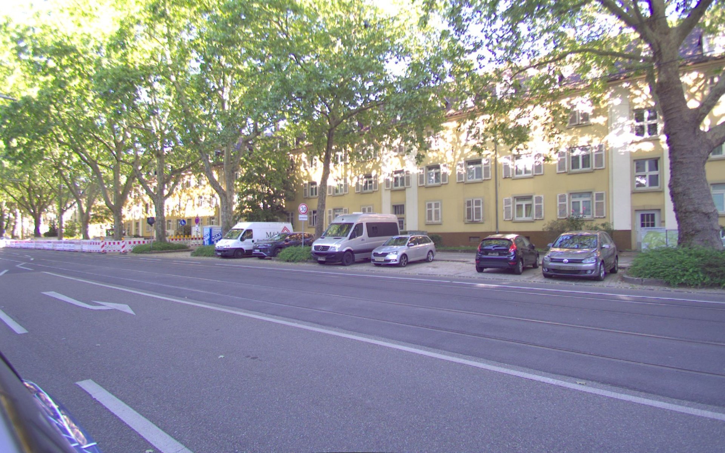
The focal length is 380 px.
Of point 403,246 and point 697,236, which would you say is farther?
point 403,246

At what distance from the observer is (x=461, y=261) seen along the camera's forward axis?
62.9 feet

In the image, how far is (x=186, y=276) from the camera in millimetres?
13288

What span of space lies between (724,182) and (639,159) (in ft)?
12.8

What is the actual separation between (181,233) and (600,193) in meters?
46.6

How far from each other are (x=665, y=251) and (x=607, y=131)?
1387 centimetres

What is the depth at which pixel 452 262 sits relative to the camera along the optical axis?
765 inches

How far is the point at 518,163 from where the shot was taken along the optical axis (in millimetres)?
26654

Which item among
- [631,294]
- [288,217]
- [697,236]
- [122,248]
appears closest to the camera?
[631,294]

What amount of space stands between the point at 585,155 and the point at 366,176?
17304mm

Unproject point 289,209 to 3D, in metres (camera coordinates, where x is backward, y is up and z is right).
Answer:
(-41.03, 1.69, -7.39)

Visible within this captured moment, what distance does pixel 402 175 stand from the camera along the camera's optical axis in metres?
32.1

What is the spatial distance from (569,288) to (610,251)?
416cm

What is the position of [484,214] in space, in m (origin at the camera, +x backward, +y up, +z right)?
(-27.65, 0.79, 9.34)

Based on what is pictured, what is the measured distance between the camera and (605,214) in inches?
903

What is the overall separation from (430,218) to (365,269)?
14574 millimetres

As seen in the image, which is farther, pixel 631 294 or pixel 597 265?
pixel 597 265

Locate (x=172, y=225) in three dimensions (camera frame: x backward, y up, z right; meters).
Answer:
(-56.48, -0.08, -27.59)

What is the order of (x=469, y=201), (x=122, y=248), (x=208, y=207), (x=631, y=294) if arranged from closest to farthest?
(x=631, y=294)
(x=469, y=201)
(x=122, y=248)
(x=208, y=207)

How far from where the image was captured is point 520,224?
2600 centimetres

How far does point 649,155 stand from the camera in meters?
21.5

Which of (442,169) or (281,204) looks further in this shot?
(281,204)

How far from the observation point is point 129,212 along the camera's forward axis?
66.8 meters
